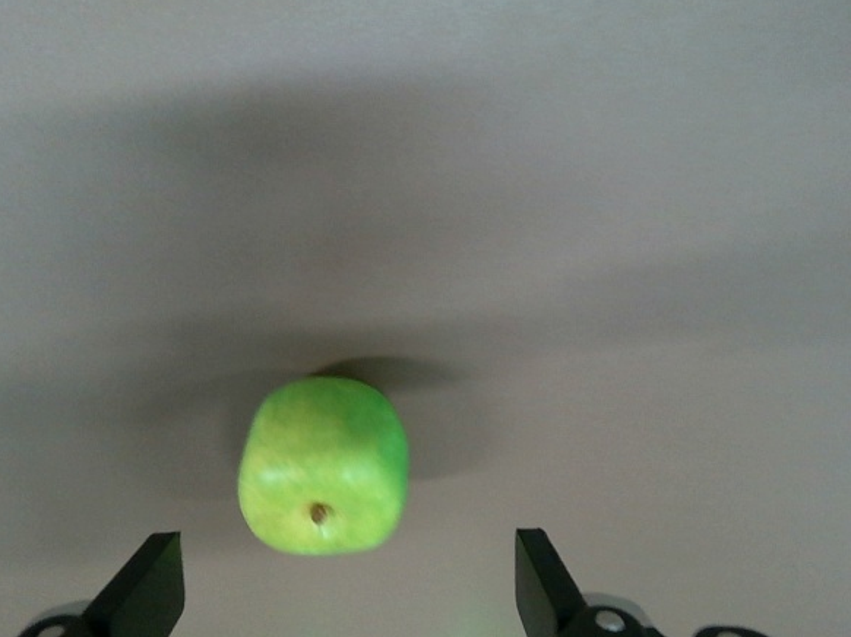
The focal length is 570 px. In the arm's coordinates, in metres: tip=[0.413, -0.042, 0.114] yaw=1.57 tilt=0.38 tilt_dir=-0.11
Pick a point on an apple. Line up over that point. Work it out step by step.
Apple: at (322, 465)
Where the gripper would land: (372, 337)
Offset right in the image ≈ -0.017 m
Offset up in the image ≈ -0.028 m
Image right, in the arm's axes = (cos(yaw), sin(yaw)) = (cos(1.57), sin(1.57)) = (0.001, 1.000)
Image up, in the arm's axes = (-sin(yaw), cos(yaw)) = (-1.000, 0.001)
Move = offset right × image right + offset up × image up = -0.017 × (0.001, 1.000) + (-0.028) × (-1.000, 0.001) = (0.028, -0.017) m
Target = tip + move = (0.413, -0.042) + (0.028, -0.017) = (0.441, -0.059) m
Distance to move = √(0.028² + (-0.017)²) = 0.033 m
Lined up to begin with (within 0.02 m)? 0.033 ≥ 0.02, so no
